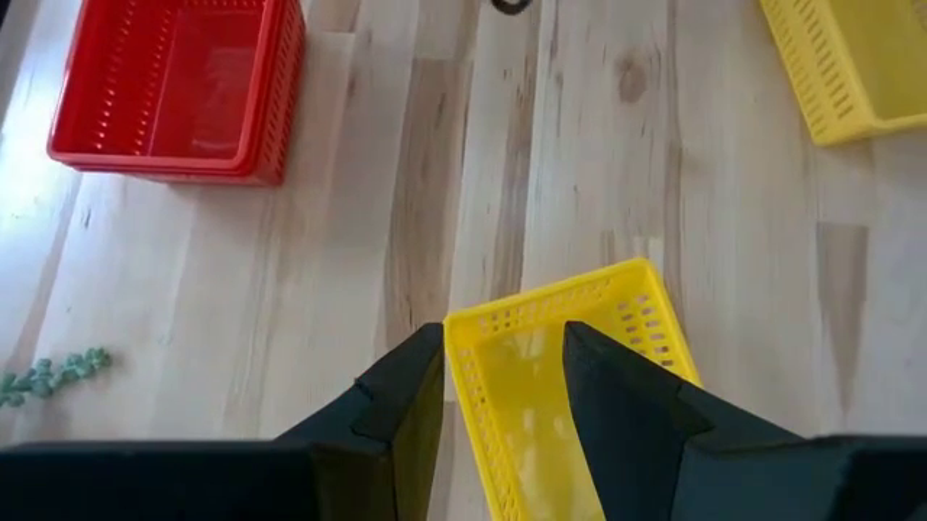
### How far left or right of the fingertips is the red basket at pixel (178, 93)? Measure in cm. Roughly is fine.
Probably 21 cm left.

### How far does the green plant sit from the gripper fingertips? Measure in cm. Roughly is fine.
Roughly 34 cm.

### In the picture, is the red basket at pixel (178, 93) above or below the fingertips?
In the picture, the red basket at pixel (178, 93) is above the fingertips.

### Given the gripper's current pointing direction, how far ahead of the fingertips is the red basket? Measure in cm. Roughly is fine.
About 25 cm.

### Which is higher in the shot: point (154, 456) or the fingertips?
The fingertips are higher in the shot.

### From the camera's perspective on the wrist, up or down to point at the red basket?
It has to go up to point at the red basket.

